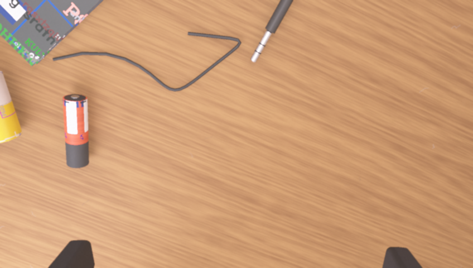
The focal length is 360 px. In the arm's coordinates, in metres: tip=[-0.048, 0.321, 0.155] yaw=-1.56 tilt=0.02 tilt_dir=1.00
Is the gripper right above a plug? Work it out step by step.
Plug: at (271, 27)
Spot straight below the gripper: (244, 73)
Gap right in the image ~ 0.022 m
Gap up in the image ~ 0.043 m
Image right, in the arm's axes = (cos(yaw), sin(yaw)) = (cos(-1.56), sin(-1.56)) = (0.011, -1.000)
Image up, in the arm's axes = (-sin(yaw), cos(yaw)) = (1.000, 0.011)
Move = gap right * image right + gap up * image up = 0.022 * (0.011, -1.000) + 0.043 * (1.000, 0.011) = (0.043, -0.022) m
Target = tip + move = (-0.048, 0.321) + (0.043, -0.022) = (-0.005, 0.299) m
Distance to move = sqrt(0.043**2 + (-0.022)**2) = 0.048 m
Lined up (within 0.02 m)? 0.048 >= 0.02, so no
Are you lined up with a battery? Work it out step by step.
Battery: at (76, 130)
Spot straight below the gripper: (244, 73)
Gap right in the image ~ -0.158 m
Gap up in the image ~ -0.052 m
Image right, in the arm's axes = (cos(yaw), sin(yaw)) = (cos(-1.56), sin(-1.56)) = (0.011, -1.000)
Image up, in the arm's axes = (-sin(yaw), cos(yaw)) = (1.000, 0.011)
Move = gap right * image right + gap up * image up = -0.158 * (0.011, -1.000) + (-0.052) * (1.000, 0.011) = (-0.054, 0.157) m
Target = tip + move = (-0.048, 0.321) + (-0.054, 0.157) = (-0.102, 0.478) m
Distance to move = sqrt((-0.054)**2 + 0.157**2) = 0.166 m
Lined up (within 0.02 m)? 0.166 >= 0.02, so no
